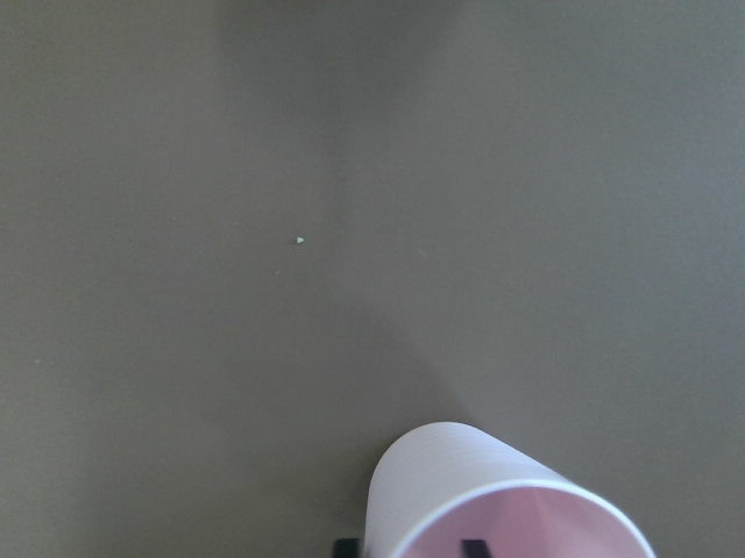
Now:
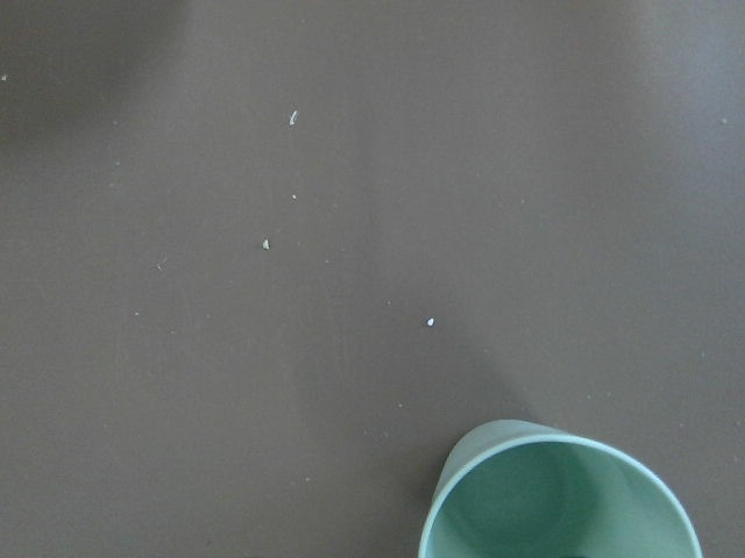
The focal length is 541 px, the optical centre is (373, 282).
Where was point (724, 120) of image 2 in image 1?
out of view
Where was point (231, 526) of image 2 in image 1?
out of view
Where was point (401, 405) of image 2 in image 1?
out of view
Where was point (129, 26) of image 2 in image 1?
out of view
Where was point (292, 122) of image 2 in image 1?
out of view
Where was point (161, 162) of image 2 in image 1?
out of view
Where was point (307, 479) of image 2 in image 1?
out of view
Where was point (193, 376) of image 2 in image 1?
out of view
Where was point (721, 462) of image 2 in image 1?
out of view
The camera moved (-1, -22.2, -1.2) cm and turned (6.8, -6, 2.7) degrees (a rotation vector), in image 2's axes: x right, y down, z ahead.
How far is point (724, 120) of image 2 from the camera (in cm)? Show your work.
Match in image 1: out of view, so can't triangulate
Depth ≈ 23.6 cm
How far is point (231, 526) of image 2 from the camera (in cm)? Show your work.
Match in image 1: out of view, so can't triangulate
Depth ≈ 23.8 cm
